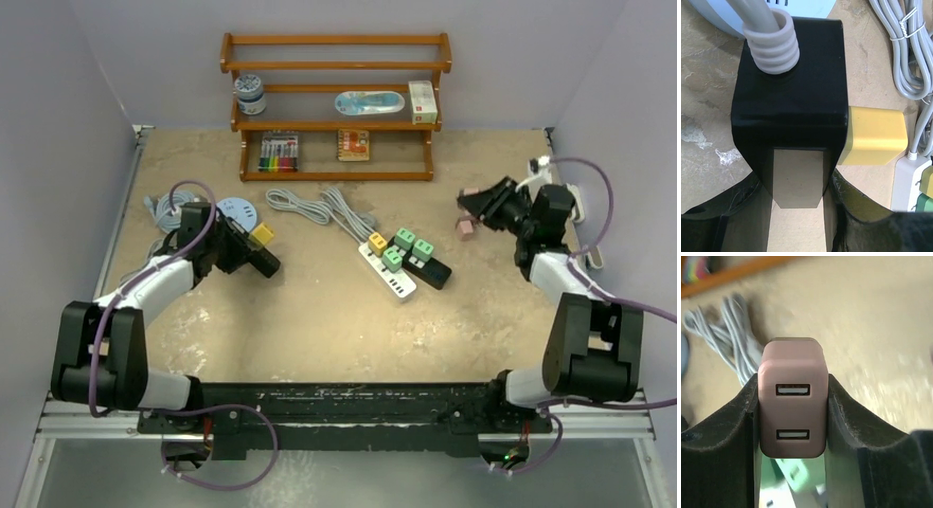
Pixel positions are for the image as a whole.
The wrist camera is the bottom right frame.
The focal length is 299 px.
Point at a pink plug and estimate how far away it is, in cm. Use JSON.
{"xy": [792, 399], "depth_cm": 10.8}
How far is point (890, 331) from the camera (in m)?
0.287
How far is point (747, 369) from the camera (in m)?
0.382
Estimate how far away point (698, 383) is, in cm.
53.6
